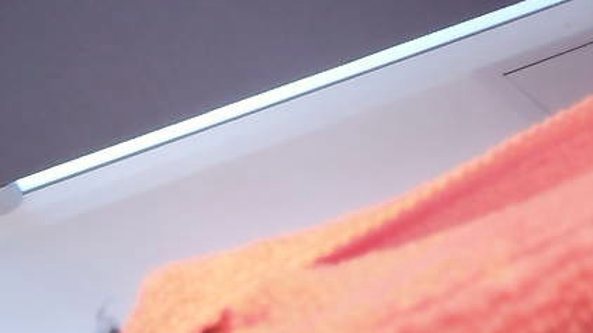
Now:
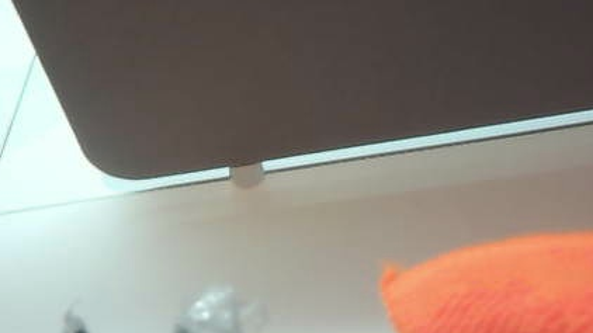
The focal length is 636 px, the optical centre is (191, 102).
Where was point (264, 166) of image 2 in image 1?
[21, 186]
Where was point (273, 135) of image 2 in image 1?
[17, 150]
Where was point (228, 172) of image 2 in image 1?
out of view
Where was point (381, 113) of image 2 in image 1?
[127, 106]
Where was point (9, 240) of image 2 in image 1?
out of view
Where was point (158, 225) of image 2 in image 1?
out of view
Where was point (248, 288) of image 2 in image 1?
[6, 326]
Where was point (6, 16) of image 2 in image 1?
out of view
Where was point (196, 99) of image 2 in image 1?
out of view
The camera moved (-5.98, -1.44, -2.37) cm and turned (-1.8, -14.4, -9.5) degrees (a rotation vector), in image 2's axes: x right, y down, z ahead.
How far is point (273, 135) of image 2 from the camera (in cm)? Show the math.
Match in image 1: (17, 150)
Lens distortion: small
Without the rotation = (17, 150) rotated by (1.8, 14.4, 9.5) degrees = (177, 113)
Parallax in x = 177 − 273 = -96 px
Pixels from centre = 177 − 191 = -14 px
Depth = (focal length × move right − pixels from centre × move ahead) ÷ parallax = (636 × (-5.98) − (-14) × (-2.37)) ÷ (-96) = (-3803.28 − 33.18) ÷ (-96) = -3836.46 ÷ (-96) = 40.0 cm
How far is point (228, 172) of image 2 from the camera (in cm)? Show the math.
Match in image 1: out of view, so can't triangulate
Depth ≈ 44.9 cm
